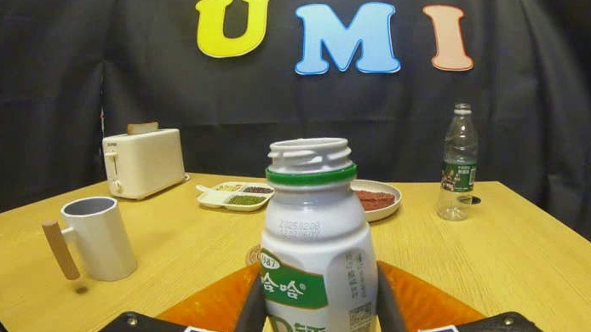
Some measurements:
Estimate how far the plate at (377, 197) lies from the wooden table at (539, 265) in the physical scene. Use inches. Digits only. 13.2
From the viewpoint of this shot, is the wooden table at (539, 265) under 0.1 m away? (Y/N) N.
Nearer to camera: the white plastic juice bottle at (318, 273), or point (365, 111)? white plastic juice bottle at (318, 273)
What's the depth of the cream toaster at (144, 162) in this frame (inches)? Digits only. 22.4
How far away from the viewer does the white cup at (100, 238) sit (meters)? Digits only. 0.244
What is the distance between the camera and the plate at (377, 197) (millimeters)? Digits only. 523
